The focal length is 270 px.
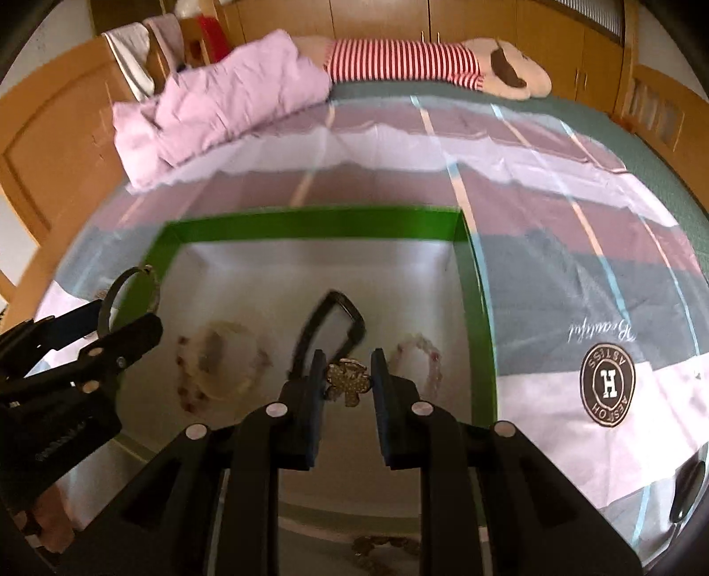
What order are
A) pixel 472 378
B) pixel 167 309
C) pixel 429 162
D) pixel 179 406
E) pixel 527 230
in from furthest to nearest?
pixel 429 162 > pixel 527 230 > pixel 167 309 > pixel 179 406 > pixel 472 378

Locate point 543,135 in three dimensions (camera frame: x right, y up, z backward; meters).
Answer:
(0.423, 0.335, -0.417)

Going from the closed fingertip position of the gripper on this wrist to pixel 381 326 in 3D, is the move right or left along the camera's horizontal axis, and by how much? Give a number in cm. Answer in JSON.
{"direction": "right", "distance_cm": 2.4}

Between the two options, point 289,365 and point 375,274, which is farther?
point 375,274

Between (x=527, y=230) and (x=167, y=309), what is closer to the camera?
(x=167, y=309)

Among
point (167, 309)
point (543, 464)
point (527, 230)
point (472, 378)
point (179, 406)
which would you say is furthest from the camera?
point (527, 230)

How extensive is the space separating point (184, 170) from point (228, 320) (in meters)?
0.421

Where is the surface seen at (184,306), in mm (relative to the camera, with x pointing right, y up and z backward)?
(-174, -19, -247)

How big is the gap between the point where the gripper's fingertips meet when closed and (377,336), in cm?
8.5

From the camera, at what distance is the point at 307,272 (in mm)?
253

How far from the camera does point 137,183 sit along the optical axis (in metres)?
0.435

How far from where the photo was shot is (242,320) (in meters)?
0.233

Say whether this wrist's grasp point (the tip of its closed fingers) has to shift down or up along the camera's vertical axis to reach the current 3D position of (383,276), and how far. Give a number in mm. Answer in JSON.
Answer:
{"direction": "up", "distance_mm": 47}

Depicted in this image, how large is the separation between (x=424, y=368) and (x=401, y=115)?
0.500m

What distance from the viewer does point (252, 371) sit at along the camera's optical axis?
0.187 meters

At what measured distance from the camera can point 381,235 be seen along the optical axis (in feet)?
0.705

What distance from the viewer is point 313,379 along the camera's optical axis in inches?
3.75

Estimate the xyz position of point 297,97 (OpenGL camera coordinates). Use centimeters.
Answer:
(-12.1, 43.8, -50.6)

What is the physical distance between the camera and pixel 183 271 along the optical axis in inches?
9.84

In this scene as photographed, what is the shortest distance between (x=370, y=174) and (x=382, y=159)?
0.142 ft

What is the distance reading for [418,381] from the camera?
0.612 feet

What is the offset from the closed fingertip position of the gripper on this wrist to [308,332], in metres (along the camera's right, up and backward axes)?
(-0.032, 0.003, -0.072)

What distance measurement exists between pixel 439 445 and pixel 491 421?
6.6 cm

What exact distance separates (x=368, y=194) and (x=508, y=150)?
0.945 feet

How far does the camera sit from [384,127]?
0.423 metres

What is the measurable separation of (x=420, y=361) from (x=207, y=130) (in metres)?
0.579

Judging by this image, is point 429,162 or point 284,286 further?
point 429,162
